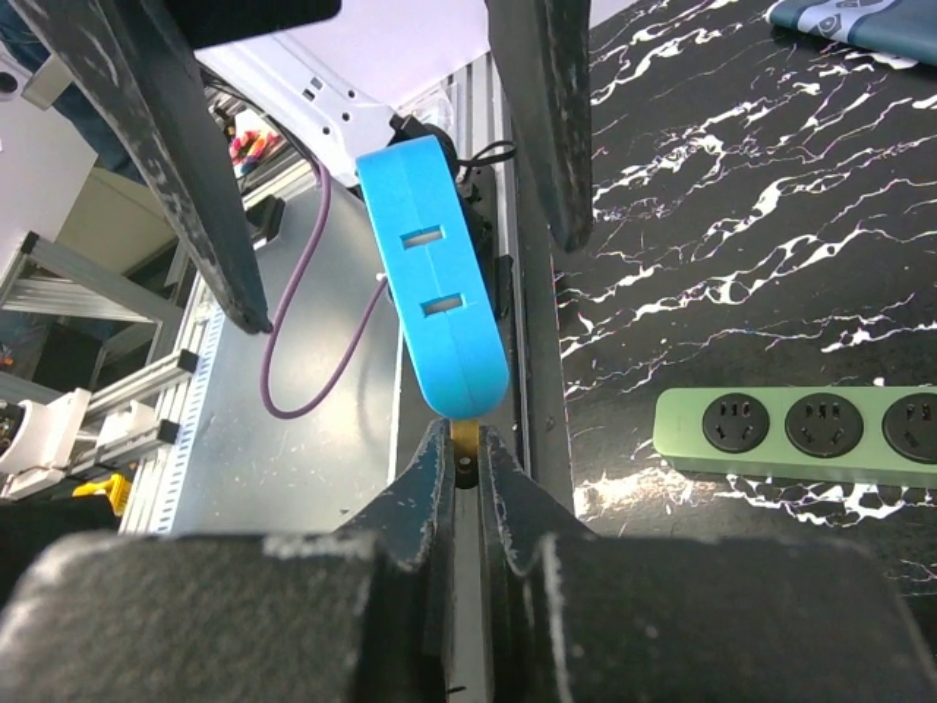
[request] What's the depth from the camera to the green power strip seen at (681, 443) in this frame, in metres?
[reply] Looks like 0.35 m.
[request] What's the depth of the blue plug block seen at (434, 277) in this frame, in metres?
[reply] Looks like 0.10 m.
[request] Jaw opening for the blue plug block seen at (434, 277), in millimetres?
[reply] 16 mm, roughly.
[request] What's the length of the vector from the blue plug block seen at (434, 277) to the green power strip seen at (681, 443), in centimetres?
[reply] They're about 29 cm apart.
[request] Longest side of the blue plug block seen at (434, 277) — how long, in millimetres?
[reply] around 52 mm
